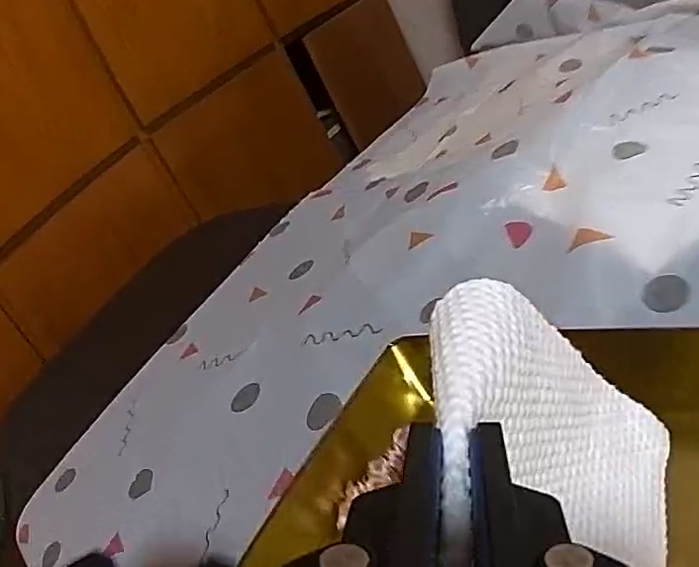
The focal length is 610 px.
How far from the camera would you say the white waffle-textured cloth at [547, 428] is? 13.6 centimeters.
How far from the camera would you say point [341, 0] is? 137.8 centimeters.
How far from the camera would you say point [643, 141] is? 46.7 centimeters.
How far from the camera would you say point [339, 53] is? 133.7 centimeters.
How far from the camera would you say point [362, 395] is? 35.6 centimeters.
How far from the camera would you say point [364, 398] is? 35.7 centimeters.
